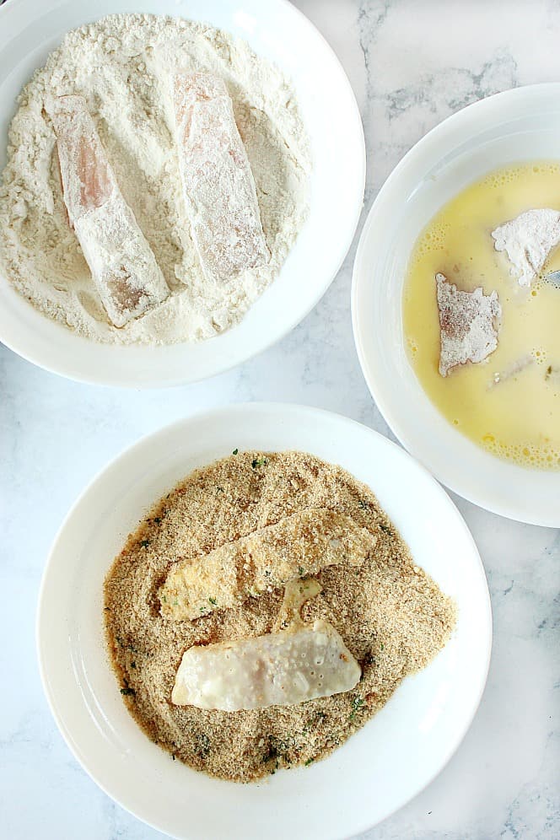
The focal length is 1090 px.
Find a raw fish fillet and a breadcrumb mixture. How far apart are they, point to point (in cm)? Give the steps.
Raw fish fillet: at (103, 218), depth ≈ 50.7 cm
Breadcrumb mixture: at (345, 600), depth ≈ 53.2 cm
Difference across the image ≈ 21.6 cm
Depth difference = 53.2 - 50.7 = 2.5 cm
Straight-line distance = √(difference across the image² + depth difference²) = √(21.6² + 2.5²) = 21.7 cm
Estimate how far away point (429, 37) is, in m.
0.55
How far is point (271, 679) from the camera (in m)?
0.51
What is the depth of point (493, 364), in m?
0.56
